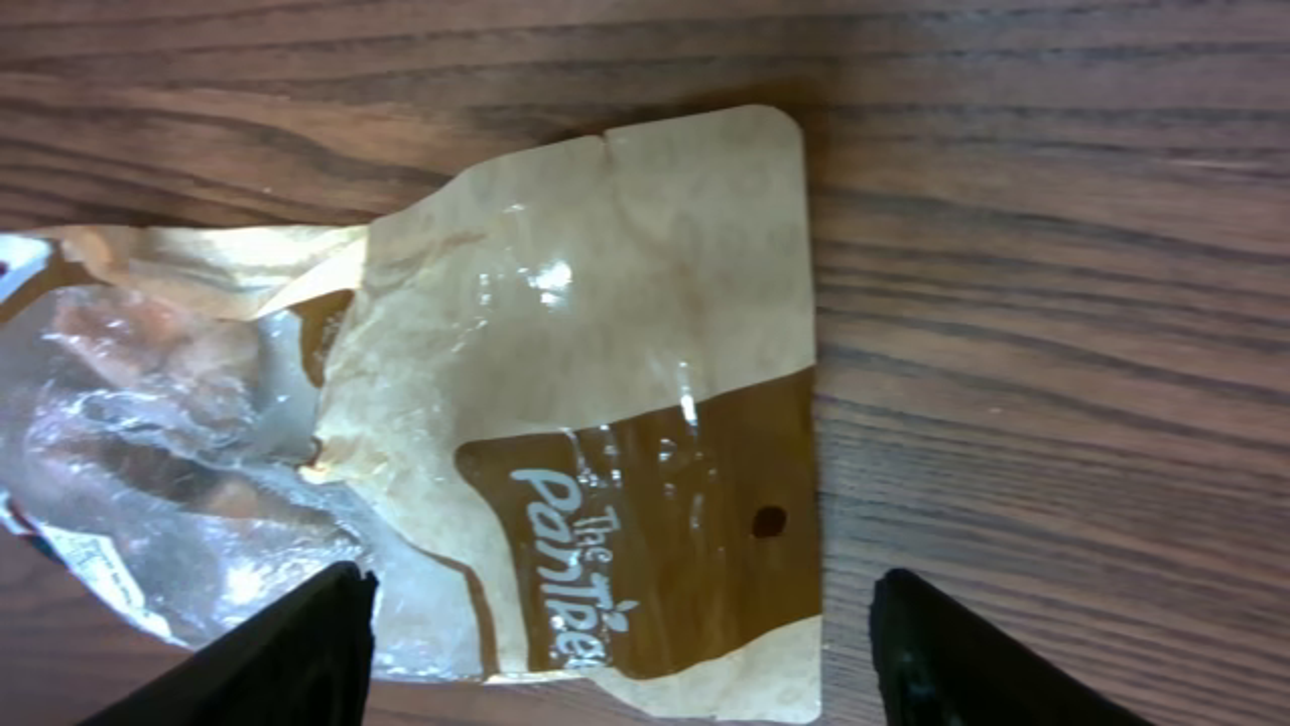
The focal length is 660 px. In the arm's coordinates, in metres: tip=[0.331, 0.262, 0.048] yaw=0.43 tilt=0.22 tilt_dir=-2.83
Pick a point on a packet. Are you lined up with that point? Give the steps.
Packet: at (561, 424)
Going straight down, the gripper lands at: (670, 500)
Error right in the picture ≈ -0.017 m
Error up in the picture ≈ 0.018 m
Picture right, in the arm's axes = (cos(yaw), sin(yaw)) = (cos(0.43), sin(0.43)) = (0.909, 0.417)
Picture up, in the arm's axes = (-sin(yaw), cos(yaw)) = (-0.417, 0.909)
Move = error right × picture right + error up × picture up = -0.017 × (0.909, 0.417) + 0.018 × (-0.417, 0.909) = (-0.023, 0.009) m
Target = tip + move = (0.331, 0.262) + (-0.023, 0.009) = (0.308, 0.271) m
Distance to move = √((-0.023)² + 0.009²) = 0.025 m
Lined up (within 0.02 m)? 0.025 ≥ 0.02, so no
